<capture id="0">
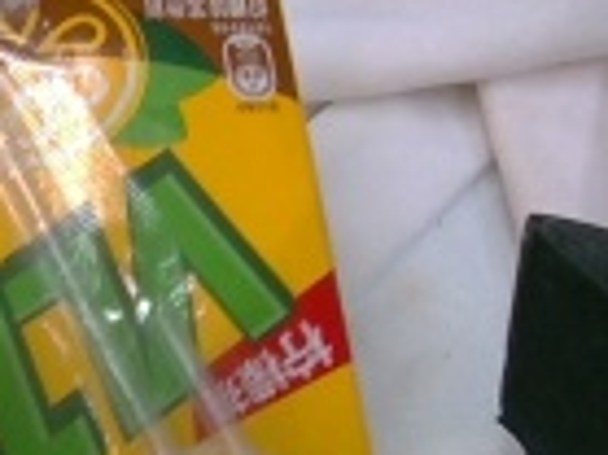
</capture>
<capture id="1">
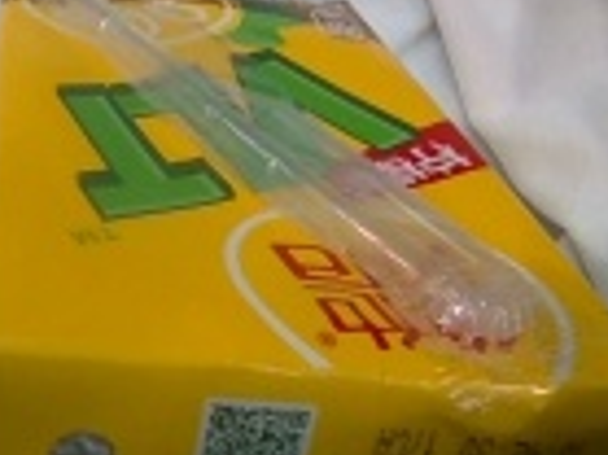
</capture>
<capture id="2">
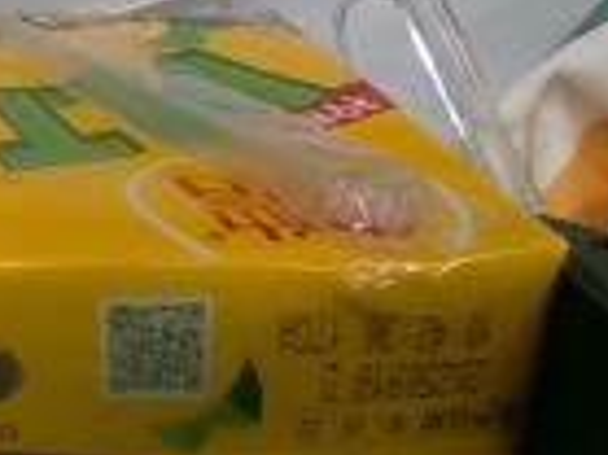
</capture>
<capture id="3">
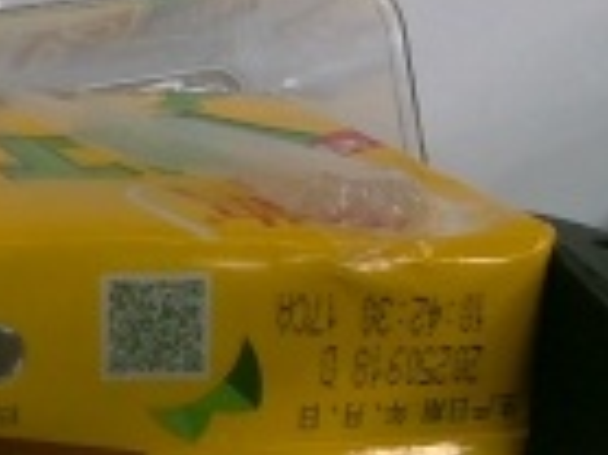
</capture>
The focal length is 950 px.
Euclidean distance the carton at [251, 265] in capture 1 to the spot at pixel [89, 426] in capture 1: 21 millimetres
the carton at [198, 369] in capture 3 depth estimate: 83 millimetres
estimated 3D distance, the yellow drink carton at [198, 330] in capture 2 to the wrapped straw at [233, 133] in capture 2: 35 millimetres
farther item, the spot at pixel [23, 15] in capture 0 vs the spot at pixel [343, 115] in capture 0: The spot at pixel [343, 115] in capture 0
